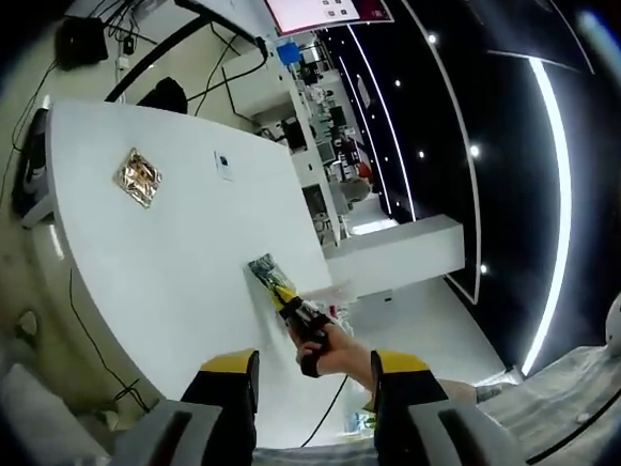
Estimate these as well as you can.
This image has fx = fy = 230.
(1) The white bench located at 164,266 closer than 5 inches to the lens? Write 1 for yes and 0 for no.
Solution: 0
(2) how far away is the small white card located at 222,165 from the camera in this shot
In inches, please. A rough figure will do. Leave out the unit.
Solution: 17
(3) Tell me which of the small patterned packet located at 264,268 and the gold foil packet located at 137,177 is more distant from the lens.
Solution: small patterned packet
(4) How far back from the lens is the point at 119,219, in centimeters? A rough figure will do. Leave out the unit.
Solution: 18
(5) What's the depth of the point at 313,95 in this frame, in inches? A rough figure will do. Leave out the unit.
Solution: 186
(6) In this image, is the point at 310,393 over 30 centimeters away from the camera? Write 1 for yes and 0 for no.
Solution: 1
